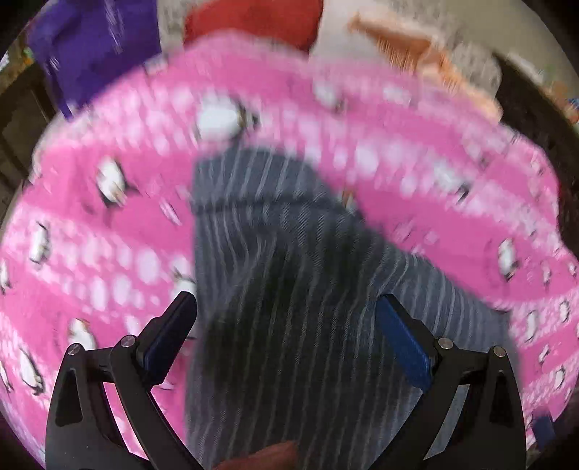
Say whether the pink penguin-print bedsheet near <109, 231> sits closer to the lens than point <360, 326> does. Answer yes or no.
No
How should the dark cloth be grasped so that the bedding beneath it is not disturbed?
Pinch a raised fold and lift gently.
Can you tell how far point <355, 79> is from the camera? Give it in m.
0.226 m
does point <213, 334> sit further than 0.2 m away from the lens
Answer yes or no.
No
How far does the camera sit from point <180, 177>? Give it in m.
0.149 m
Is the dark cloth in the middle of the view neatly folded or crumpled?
Crumpled
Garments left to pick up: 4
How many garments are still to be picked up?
There are 4 garments left to pick up.
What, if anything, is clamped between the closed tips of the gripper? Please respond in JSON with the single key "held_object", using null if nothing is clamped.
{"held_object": null}
